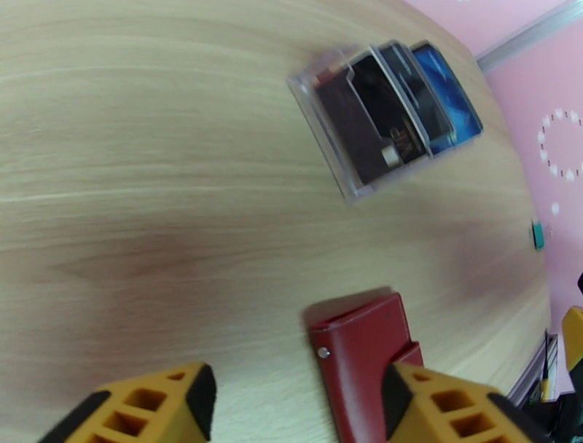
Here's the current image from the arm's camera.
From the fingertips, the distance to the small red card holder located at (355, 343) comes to 9 cm.
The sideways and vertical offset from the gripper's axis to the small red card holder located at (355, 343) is 3 cm right and 5 cm down.
